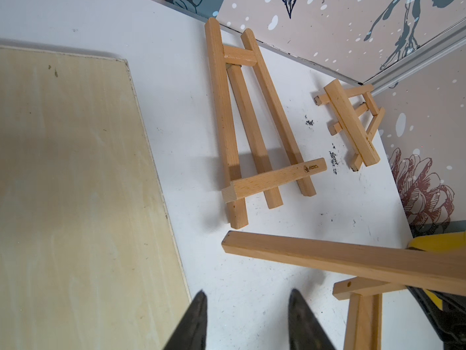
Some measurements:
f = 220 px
Are the gripper fingertips closer than 7.5 inches to the small flat-lying wooden easel near 252,131? (Y/N) -> N
